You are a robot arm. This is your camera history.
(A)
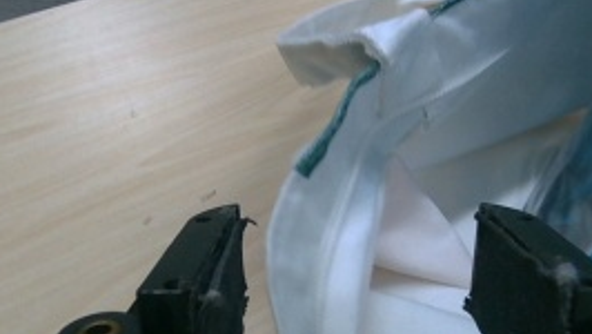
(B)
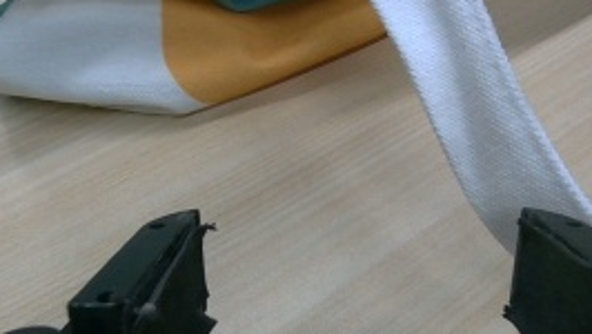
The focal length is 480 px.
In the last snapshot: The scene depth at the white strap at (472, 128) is 11.1cm.
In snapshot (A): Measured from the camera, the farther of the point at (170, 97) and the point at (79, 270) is the point at (170, 97).
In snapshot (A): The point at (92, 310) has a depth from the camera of 21.9cm.
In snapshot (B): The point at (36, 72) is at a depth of 16.5cm.
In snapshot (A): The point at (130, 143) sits 28.1cm from the camera.
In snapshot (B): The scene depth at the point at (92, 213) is 15.7cm.
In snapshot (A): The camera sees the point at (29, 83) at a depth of 31.3cm.
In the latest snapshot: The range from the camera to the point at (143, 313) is 6.9cm.
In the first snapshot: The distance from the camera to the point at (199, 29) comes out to 34.4cm.
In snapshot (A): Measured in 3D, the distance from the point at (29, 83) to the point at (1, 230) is 10.8cm.
